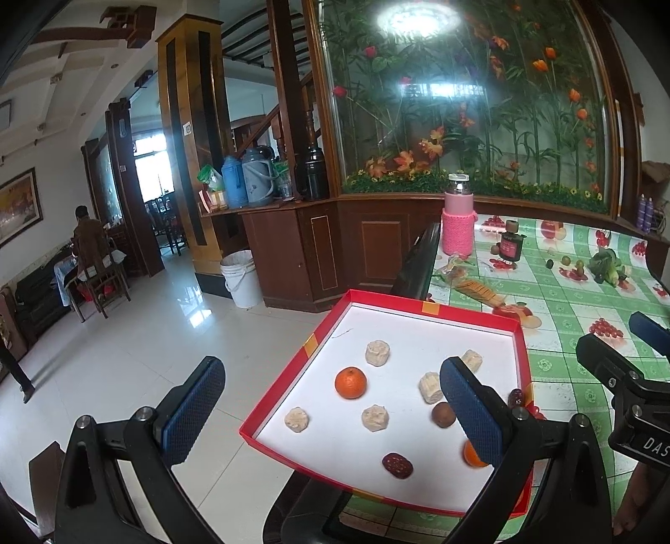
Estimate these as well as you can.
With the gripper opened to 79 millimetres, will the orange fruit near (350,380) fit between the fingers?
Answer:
yes
